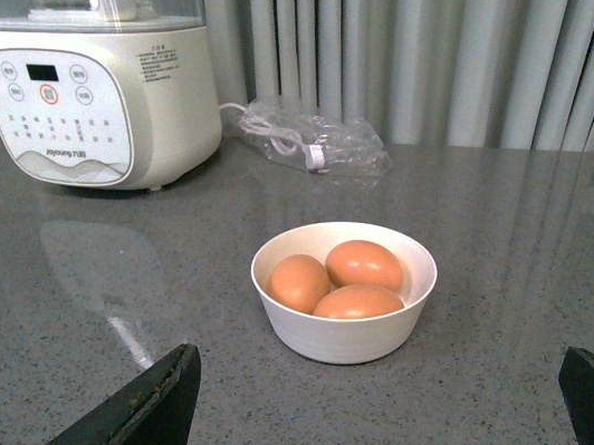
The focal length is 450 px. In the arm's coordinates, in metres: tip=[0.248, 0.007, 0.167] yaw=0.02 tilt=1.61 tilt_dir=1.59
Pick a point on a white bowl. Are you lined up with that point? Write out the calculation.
White bowl: pixel (319, 338)
Where the gripper would land if it went straight down: below the image
Gap right in the image ~ -0.020 m
Gap up in the image ~ 0.123 m
Image right, in the arm's axes = (cos(yaw), sin(yaw)) = (cos(0.02), sin(0.02)) = (1.000, 0.020)
Image up, in the arm's axes = (-sin(yaw), cos(yaw)) = (-0.020, 1.000)
Move = gap right * image right + gap up * image up = -0.020 * (1.000, 0.020) + 0.123 * (-0.020, 1.000) = (-0.022, 0.123) m
Goal = tip + move = (0.248, 0.007) + (-0.022, 0.123) = (0.226, 0.130) m
Distance to move = sqrt((-0.022)**2 + 0.123**2) = 0.125 m
Lined up (within 0.02 m)? 0.125 >= 0.02, so no
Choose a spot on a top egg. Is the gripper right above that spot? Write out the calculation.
Top egg: pixel (356, 260)
Where the gripper would land if it went straight down: below the image
Gap right in the image ~ 0.004 m
Gap up in the image ~ 0.192 m
Image right, in the arm's axes = (cos(yaw), sin(yaw)) = (cos(0.02), sin(0.02)) = (1.000, 0.020)
Image up, in the arm's axes = (-sin(yaw), cos(yaw)) = (-0.020, 1.000)
Move = gap right * image right + gap up * image up = 0.004 * (1.000, 0.020) + 0.192 * (-0.020, 1.000) = (0.000, 0.192) m
Goal = tip + move = (0.248, 0.007) + (0.000, 0.192) = (0.248, 0.199) m
Distance to move = sqrt(0.000**2 + 0.192**2) = 0.192 m
Lined up (within 0.02 m)? 0.192 >= 0.02, so no
